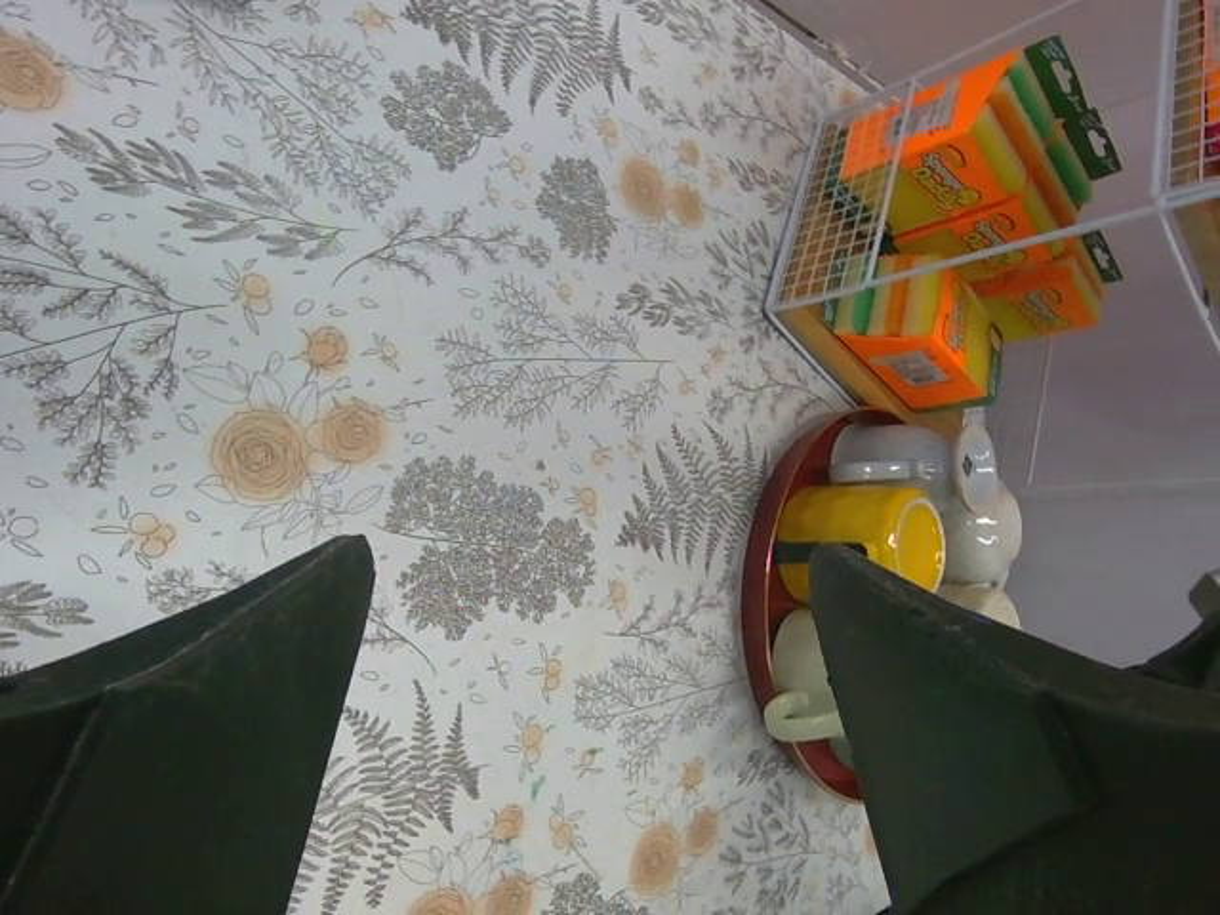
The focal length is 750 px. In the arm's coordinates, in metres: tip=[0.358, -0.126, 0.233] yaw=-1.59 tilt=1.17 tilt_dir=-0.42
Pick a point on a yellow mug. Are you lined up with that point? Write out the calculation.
Yellow mug: pixel (891, 523)
Spot straight below the gripper: (244, 560)
Error right in the picture ~ 0.361 m
Error up in the picture ~ 0.026 m
Picture right, in the arm's axes = (cos(yaw), sin(yaw)) = (cos(-1.59), sin(-1.59)) = (-0.019, -1.000)
Picture up, in the arm's axes = (-sin(yaw), cos(yaw)) = (1.000, -0.019)
Move = error right * picture right + error up * picture up = 0.361 * (-0.019, -1.000) + 0.026 * (1.000, -0.019) = (0.019, -0.361) m
New position = tip + move = (0.358, -0.126) + (0.019, -0.361) = (0.377, -0.487) m
Distance to move = sqrt(0.019**2 + (-0.361)**2) = 0.361 m
Lined up (within 0.02 m)? 0.361 >= 0.02, so no
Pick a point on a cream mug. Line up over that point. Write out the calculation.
Cream mug: pixel (803, 713)
Spot straight below the gripper: (244, 560)
Error right in the picture ~ 0.330 m
Error up in the picture ~ -0.095 m
Picture right, in the arm's axes = (cos(yaw), sin(yaw)) = (cos(-1.59), sin(-1.59)) = (-0.019, -1.000)
Picture up, in the arm's axes = (-sin(yaw), cos(yaw)) = (1.000, -0.019)
Move = error right * picture right + error up * picture up = 0.330 * (-0.019, -1.000) + (-0.095) * (1.000, -0.019) = (-0.101, -0.328) m
New position = tip + move = (0.358, -0.126) + (-0.101, -0.328) = (0.257, -0.454) m
Distance to move = sqrt((-0.101)**2 + (-0.328)**2) = 0.343 m
Lined up already (within 0.02 m)? 0.343 >= 0.02, so no
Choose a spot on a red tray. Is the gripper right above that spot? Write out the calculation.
Red tray: pixel (803, 466)
Spot straight below the gripper: (244, 560)
Error right in the picture ~ 0.387 m
Error up in the picture ~ 0.073 m
Picture right, in the arm's axes = (cos(yaw), sin(yaw)) = (cos(-1.59), sin(-1.59)) = (-0.019, -1.000)
Picture up, in the arm's axes = (-sin(yaw), cos(yaw)) = (1.000, -0.019)
Move = error right * picture right + error up * picture up = 0.387 * (-0.019, -1.000) + 0.073 * (1.000, -0.019) = (0.066, -0.388) m
New position = tip + move = (0.358, -0.126) + (0.066, -0.388) = (0.424, -0.514) m
Distance to move = sqrt(0.066**2 + (-0.388)**2) = 0.394 m
Lined up (within 0.02 m)? 0.394 >= 0.02, so no
